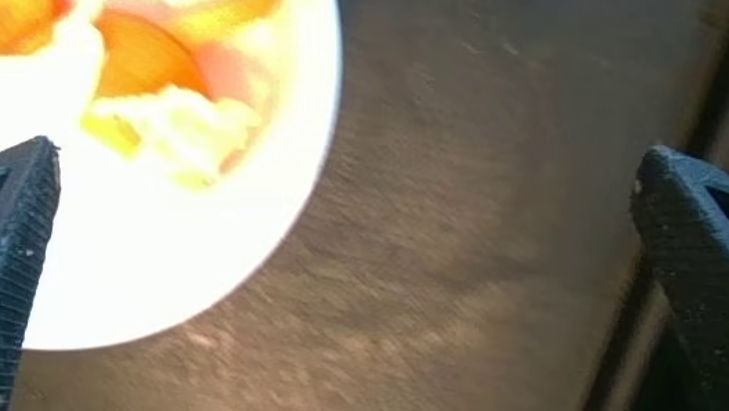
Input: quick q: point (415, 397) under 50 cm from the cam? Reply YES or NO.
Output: YES
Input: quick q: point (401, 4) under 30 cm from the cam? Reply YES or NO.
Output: YES
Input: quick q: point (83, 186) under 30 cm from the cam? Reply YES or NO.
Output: YES
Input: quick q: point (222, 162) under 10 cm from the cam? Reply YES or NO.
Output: NO
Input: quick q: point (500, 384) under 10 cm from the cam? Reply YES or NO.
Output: NO
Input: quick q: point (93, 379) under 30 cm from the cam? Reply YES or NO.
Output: YES
